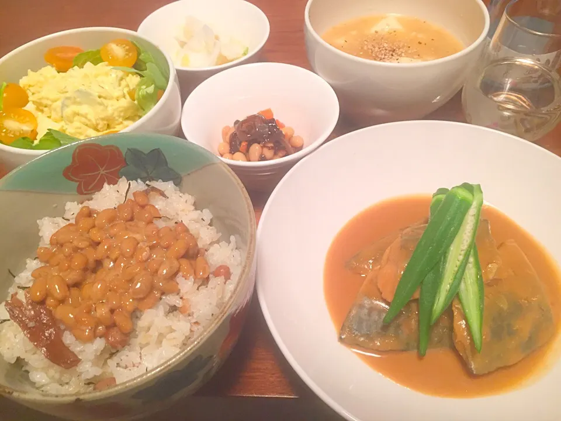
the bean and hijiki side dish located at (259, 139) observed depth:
0.370 metres
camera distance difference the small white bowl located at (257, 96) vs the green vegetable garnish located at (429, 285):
0.102 metres
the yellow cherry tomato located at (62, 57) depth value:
0.389 metres
